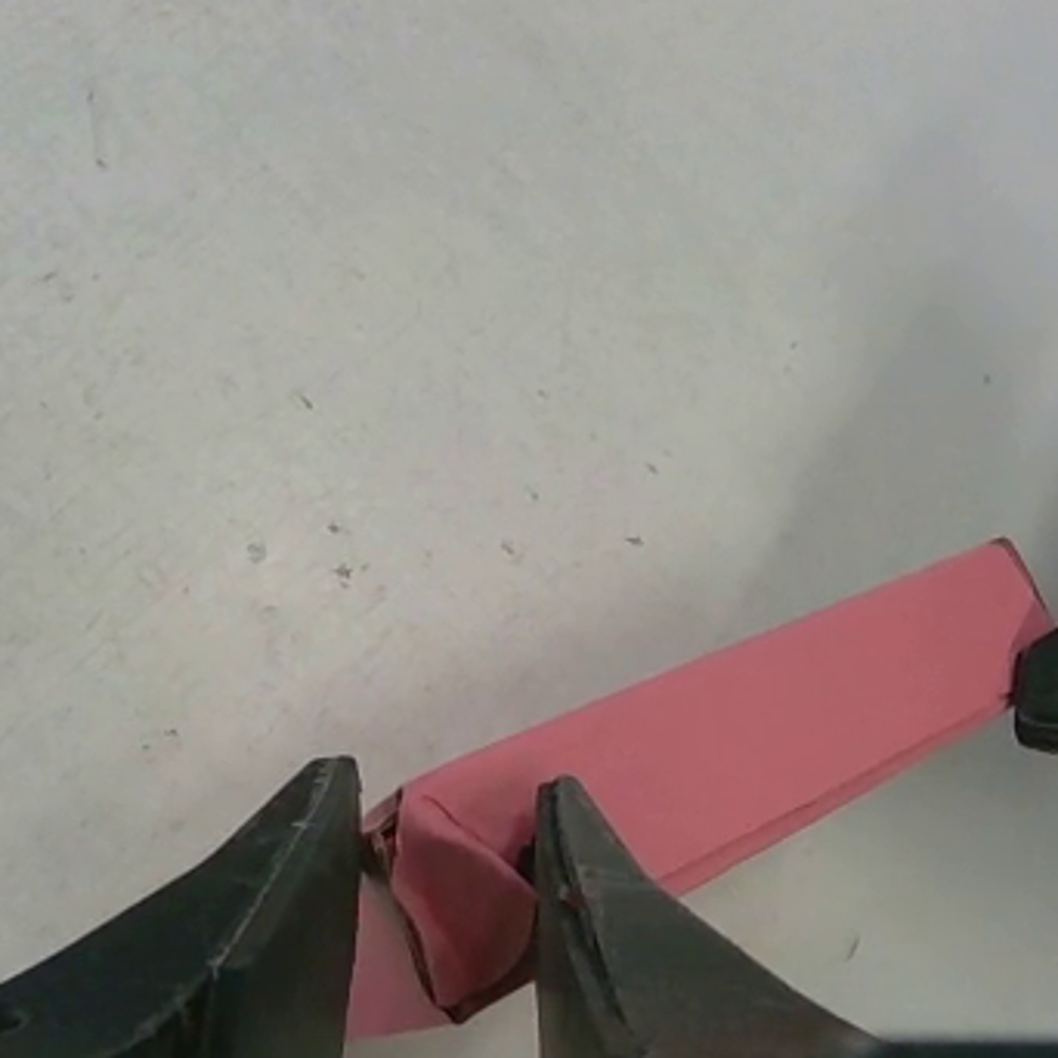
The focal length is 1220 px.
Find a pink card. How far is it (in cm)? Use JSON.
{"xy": [725, 753], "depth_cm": 15.9}
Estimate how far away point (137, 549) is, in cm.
22.9
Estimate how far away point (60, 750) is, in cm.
21.0
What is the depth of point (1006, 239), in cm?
37.7
